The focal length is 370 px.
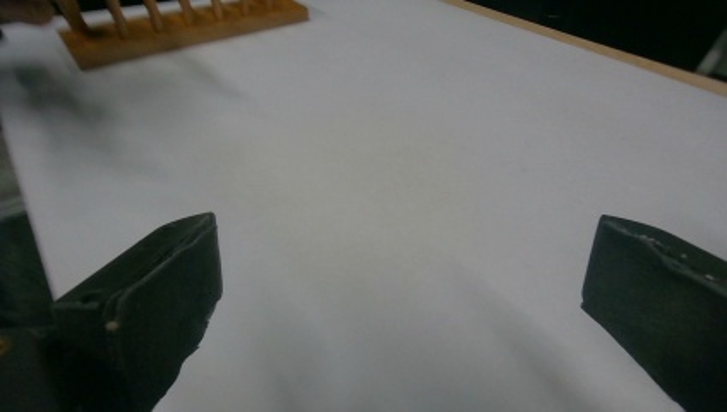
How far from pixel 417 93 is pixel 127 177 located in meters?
0.23

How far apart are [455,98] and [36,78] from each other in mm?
355

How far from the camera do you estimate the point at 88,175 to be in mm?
226

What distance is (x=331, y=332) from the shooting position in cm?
16.0

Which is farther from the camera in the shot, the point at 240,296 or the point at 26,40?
the point at 26,40

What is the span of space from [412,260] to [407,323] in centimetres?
3.6

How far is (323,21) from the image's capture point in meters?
0.44

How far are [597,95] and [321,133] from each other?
0.25 metres

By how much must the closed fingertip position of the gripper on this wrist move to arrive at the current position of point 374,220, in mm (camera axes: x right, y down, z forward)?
(-2, 2, 97)

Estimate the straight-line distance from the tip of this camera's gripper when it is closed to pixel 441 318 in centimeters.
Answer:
7.5

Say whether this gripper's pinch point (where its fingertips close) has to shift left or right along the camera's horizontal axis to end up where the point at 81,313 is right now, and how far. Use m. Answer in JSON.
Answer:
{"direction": "left", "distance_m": 0.049}

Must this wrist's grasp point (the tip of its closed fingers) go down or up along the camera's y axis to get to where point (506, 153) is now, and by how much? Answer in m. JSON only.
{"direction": "up", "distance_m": 0.043}

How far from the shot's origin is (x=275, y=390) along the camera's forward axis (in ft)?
0.47

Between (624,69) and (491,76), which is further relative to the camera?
(624,69)

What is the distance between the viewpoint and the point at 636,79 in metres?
0.36

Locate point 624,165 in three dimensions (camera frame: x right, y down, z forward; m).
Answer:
(0.182, -0.028, 0.257)

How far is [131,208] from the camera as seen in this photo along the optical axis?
208 millimetres

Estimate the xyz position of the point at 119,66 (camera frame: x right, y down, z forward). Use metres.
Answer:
(-0.221, -0.126, 0.335)

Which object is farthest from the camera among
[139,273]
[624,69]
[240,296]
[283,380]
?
[624,69]

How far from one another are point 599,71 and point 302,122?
0.30 meters

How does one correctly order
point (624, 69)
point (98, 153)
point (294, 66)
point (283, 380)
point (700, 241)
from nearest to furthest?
point (283, 380) < point (700, 241) < point (98, 153) < point (294, 66) < point (624, 69)

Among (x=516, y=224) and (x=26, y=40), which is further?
(x=26, y=40)

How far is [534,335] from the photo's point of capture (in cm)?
16.3

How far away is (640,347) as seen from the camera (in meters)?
0.07

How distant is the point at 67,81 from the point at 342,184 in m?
0.27

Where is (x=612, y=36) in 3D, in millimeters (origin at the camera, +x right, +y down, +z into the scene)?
(1241, -836, 1835)

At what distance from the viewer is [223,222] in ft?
0.67
